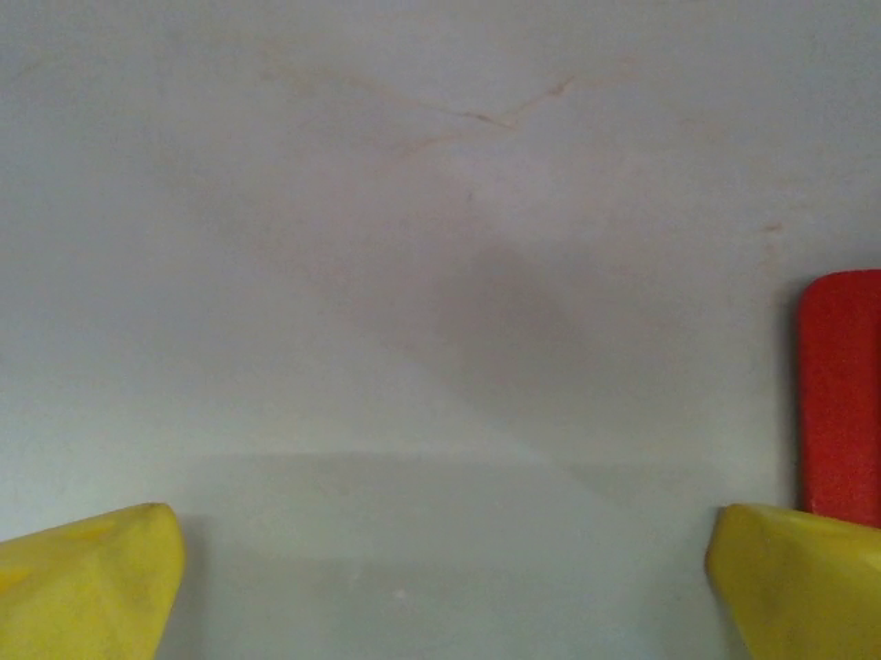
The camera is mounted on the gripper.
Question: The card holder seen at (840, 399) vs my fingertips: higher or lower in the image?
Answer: higher

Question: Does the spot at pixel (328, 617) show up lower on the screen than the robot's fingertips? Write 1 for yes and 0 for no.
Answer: 1

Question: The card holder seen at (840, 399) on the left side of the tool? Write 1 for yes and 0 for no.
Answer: 0

